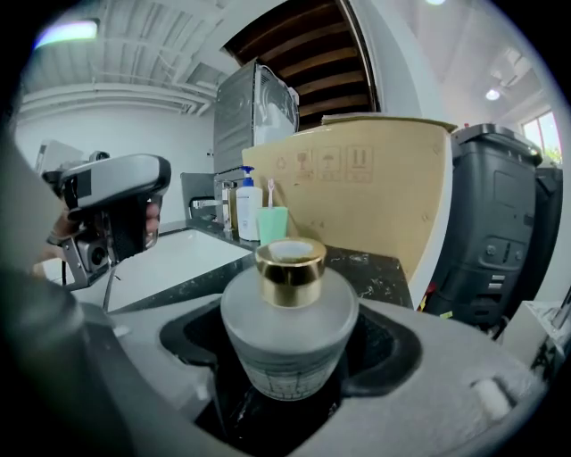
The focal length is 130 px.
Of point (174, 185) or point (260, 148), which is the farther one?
point (174, 185)

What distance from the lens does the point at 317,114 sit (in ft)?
5.246

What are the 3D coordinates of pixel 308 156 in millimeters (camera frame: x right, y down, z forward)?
(47, -154, 274)

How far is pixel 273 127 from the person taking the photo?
794 millimetres

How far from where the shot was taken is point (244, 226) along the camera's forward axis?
1.199ft

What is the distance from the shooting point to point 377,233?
250mm

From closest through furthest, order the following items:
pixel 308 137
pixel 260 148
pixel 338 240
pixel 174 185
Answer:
pixel 308 137, pixel 338 240, pixel 260 148, pixel 174 185

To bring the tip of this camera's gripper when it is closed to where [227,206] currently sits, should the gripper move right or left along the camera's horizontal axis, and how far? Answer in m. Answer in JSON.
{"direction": "left", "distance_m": 0.200}

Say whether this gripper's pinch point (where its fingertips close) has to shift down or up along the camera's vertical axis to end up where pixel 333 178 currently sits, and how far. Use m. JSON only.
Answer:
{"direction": "up", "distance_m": 0.154}

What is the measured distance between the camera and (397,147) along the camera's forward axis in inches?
6.92

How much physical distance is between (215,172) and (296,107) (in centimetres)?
95.7

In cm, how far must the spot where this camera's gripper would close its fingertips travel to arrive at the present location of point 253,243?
26.2

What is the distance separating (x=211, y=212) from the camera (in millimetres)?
2136

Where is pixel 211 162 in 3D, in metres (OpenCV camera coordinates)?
(-1.454, -1.243, 2.234)

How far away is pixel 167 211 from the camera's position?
171.7cm

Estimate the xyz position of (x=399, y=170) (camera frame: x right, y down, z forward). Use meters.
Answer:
(0.202, -0.100, 0.190)

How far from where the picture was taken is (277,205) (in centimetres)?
37.3

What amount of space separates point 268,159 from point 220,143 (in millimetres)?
866

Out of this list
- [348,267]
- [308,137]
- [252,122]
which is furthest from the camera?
[252,122]

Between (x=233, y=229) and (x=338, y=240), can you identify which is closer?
(x=338, y=240)

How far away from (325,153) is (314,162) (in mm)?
29

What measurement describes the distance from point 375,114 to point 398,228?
0.220 m

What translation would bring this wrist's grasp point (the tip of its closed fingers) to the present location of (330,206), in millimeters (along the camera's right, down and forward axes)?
(104, -98, 182)

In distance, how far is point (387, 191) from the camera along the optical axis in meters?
0.214

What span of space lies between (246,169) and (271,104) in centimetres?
82.0

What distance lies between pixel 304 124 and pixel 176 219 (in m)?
2.639

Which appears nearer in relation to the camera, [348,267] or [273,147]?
[348,267]
